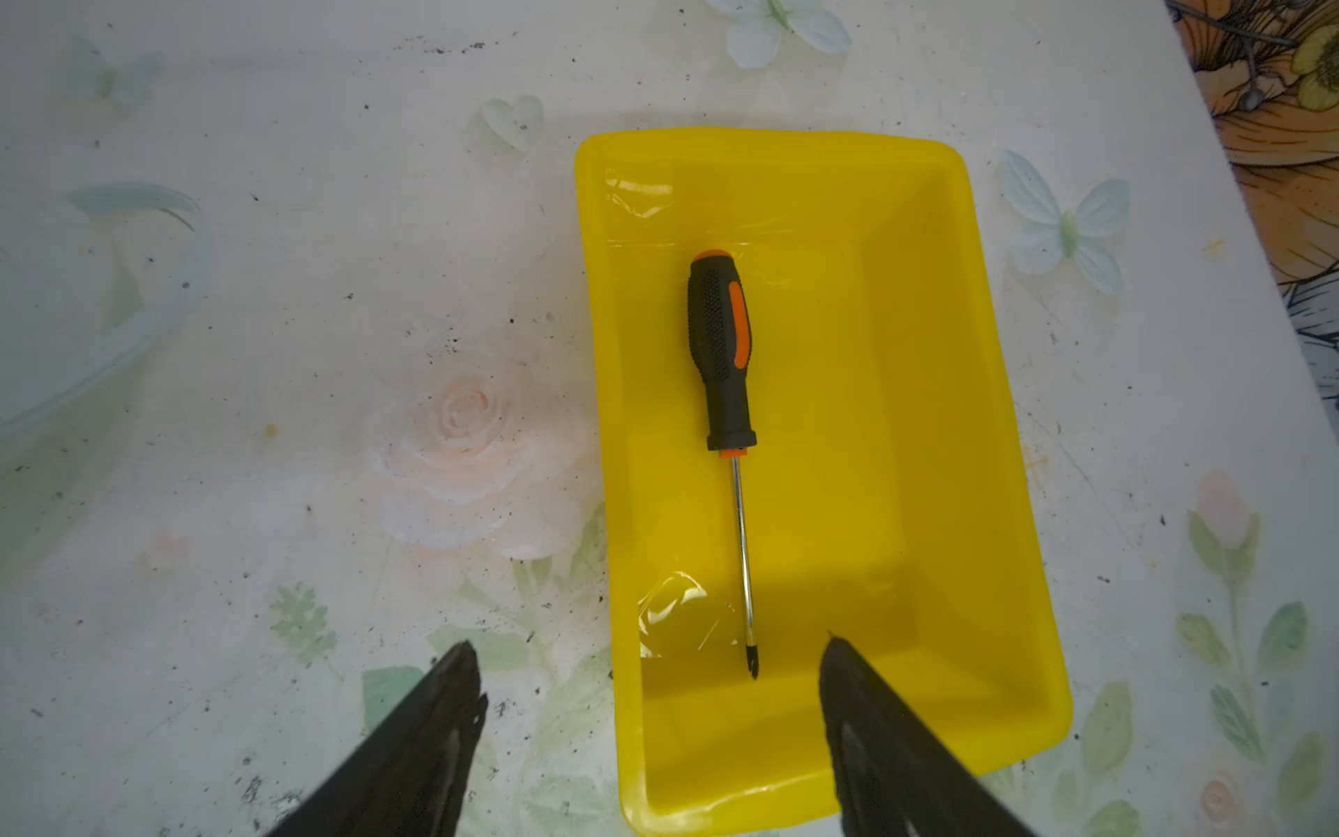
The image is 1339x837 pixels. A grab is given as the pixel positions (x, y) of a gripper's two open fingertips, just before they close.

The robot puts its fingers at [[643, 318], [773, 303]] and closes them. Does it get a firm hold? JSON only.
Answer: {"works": true}

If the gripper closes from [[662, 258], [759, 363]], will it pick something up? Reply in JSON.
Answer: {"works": false, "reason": "blocked"}

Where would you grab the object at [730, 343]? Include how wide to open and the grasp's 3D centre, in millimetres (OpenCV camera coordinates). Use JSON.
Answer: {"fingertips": [[672, 360], [762, 354]], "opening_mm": 51, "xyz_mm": [34, -24, 256]}

